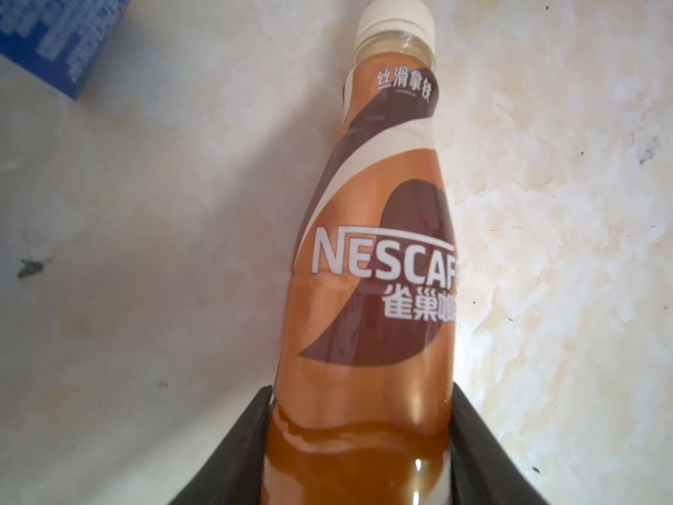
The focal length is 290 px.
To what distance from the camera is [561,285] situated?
0.16 meters

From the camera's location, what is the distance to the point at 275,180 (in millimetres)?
124

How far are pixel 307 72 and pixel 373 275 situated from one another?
0.328ft

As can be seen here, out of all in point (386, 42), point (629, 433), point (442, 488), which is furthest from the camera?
point (629, 433)

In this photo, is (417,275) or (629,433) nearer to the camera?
(417,275)

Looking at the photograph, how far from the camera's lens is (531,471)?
6.03 inches

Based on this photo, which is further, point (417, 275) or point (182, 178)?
point (182, 178)

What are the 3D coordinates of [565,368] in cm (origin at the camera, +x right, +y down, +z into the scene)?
(13.2, 6.2, 15.8)

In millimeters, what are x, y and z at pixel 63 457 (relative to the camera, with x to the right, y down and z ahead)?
(-96, 67, 110)

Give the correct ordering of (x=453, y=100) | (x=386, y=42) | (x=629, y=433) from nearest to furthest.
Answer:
1. (x=386, y=42)
2. (x=453, y=100)
3. (x=629, y=433)

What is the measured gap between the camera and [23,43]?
0.247 ft

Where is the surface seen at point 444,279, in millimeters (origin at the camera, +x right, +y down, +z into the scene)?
(30, 7, 77)

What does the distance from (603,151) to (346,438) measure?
0.21 m

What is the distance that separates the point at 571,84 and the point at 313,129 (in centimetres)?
16.2

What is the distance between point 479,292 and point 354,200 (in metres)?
0.10

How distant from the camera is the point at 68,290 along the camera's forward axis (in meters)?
0.11

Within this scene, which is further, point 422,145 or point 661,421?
point 661,421

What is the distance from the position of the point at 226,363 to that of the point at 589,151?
227mm

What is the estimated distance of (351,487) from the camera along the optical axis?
0.07 metres

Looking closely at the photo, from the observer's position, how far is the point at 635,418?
170 mm

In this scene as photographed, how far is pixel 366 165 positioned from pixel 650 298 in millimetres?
222

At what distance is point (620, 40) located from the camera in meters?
0.17

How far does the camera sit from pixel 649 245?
173mm
